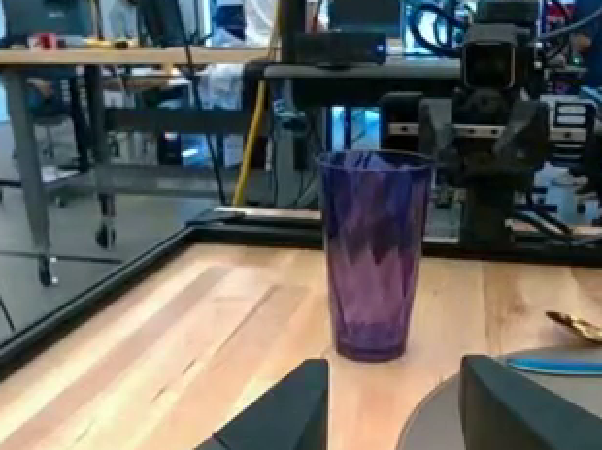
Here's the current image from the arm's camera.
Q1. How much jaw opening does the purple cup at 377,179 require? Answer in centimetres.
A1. 7.2

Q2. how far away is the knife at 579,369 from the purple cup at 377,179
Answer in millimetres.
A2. 222

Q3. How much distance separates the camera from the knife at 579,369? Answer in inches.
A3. 19.6

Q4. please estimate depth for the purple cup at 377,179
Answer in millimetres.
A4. 449

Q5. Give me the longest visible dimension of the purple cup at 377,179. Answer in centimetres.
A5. 17.1

